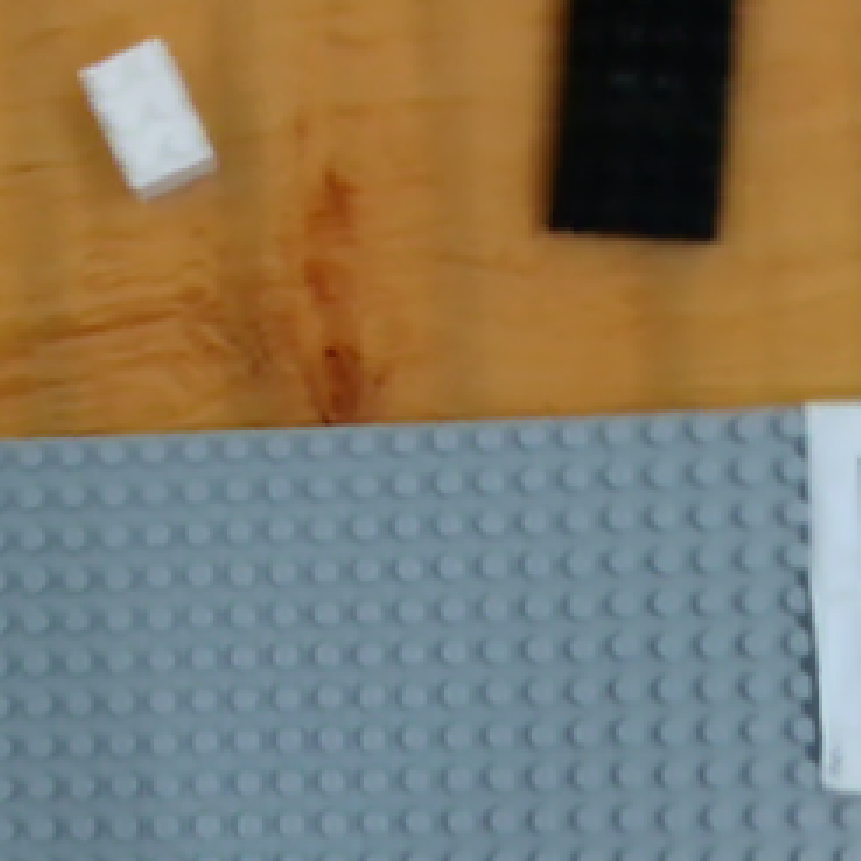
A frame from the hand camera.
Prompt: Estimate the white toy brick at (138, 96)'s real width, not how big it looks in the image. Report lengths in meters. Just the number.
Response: 0.017

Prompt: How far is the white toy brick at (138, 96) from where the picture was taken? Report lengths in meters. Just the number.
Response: 0.290

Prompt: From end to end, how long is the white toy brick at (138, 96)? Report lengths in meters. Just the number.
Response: 0.026

